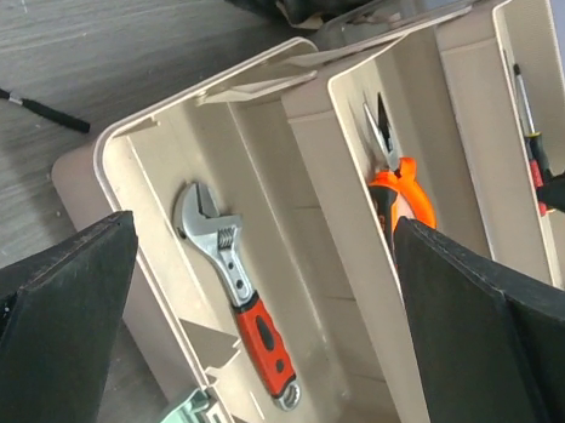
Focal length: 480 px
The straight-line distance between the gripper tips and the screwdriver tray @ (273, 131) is thirty centimetres.
